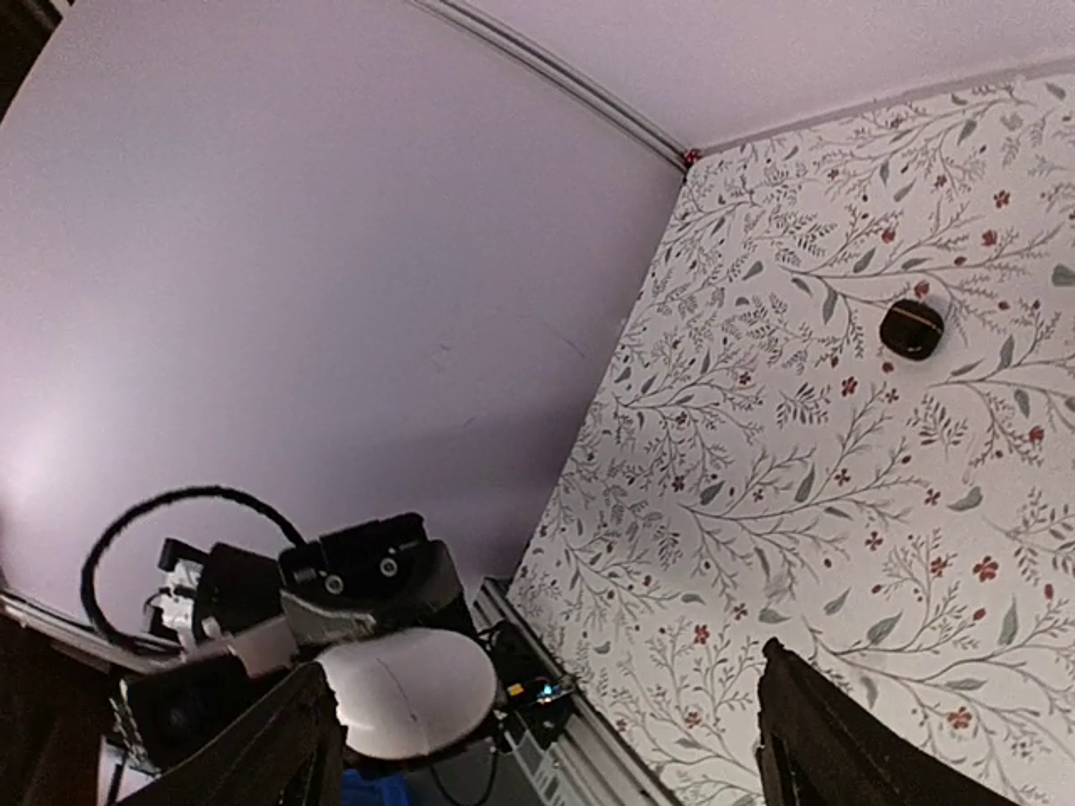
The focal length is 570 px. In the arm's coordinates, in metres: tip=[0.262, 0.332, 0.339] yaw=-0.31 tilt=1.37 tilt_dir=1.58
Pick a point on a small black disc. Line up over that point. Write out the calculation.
Small black disc: pixel (912, 329)
Going straight down, the gripper lands at: (1020, 687)
Offset right in the image ≈ 0.040 m (as if seen from straight overhead; perspective puts the point's pixel left of the landing spot)
Offset up in the image ≈ 0.264 m
Image right, in the arm's axes = (cos(yaw), sin(yaw)) = (cos(-0.31), sin(-0.31)) = (0.952, -0.305)
Image up, in the arm's axes = (-sin(yaw), cos(yaw)) = (0.305, 0.952)
Move = offset right · image right + offset up · image up = 0.040 · (0.952, -0.305) + 0.264 · (0.305, 0.952) = (0.119, 0.239) m
Target = tip + move = (0.262, 0.332) + (0.119, 0.239) = (0.381, 0.571) m
Length of the move = √(0.119² + 0.239²) = 0.267 m
Lined up to begin with (within 0.02 m)? 0.267 ≥ 0.02, so no
